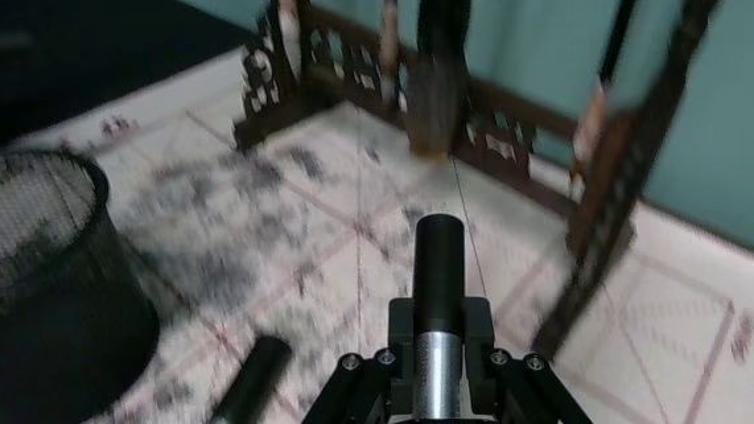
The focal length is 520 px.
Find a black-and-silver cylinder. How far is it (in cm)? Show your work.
Pixel: (439, 241)
Edge pixels: (413, 317), (462, 317)
Size in pixels = 462 − 413 = 49 px
Actual size ≈ 1.5 cm
Depth = focal length × actual size / size in pixels = 520 × 1.5 / 49 = 15.9 cm
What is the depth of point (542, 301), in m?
0.255
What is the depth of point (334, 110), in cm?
36.9
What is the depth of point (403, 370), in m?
0.144
